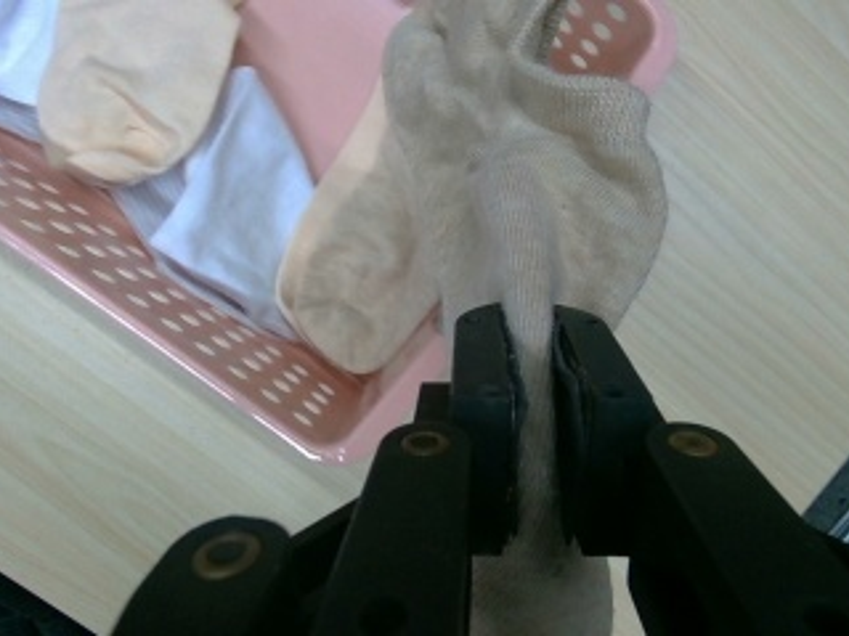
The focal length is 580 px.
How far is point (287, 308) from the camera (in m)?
0.27
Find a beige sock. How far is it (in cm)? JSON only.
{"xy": [136, 70], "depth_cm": 24.8}
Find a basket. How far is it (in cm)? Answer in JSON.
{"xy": [327, 409], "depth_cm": 24.6}
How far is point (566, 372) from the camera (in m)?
0.09
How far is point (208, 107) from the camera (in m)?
0.25
